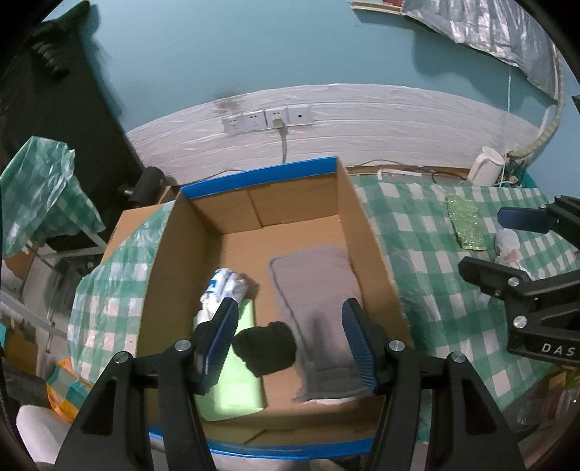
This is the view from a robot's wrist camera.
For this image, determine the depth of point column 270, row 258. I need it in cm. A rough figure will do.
I'd say 33 centimeters.
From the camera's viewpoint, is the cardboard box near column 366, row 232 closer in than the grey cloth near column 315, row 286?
yes
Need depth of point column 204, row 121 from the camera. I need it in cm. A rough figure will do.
Close to 75 centimeters.
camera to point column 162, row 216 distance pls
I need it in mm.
Maybe 391 millimeters.
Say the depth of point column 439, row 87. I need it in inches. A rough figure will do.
Depth: 21 inches.
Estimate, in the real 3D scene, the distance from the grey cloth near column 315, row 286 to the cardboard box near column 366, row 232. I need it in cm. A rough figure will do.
About 9 centimeters.
